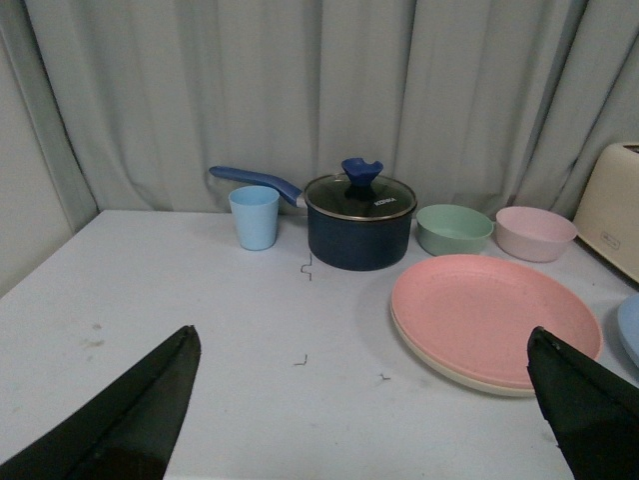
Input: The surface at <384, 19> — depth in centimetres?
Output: 53.0 centimetres
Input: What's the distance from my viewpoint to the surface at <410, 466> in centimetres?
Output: 33.7 centimetres
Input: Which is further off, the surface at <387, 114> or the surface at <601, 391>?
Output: the surface at <387, 114>
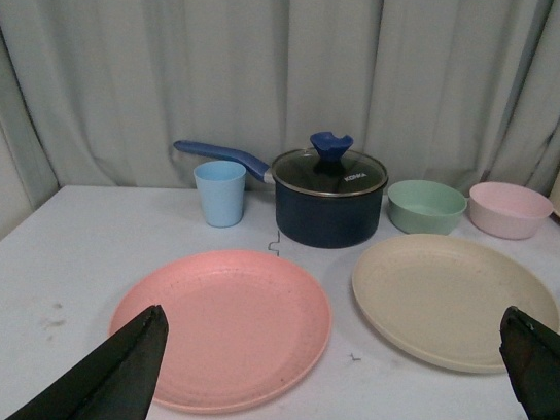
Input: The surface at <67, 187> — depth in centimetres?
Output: 73.4 centimetres
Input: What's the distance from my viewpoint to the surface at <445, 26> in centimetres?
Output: 55.1 centimetres
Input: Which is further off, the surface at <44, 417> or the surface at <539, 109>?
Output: the surface at <539, 109>
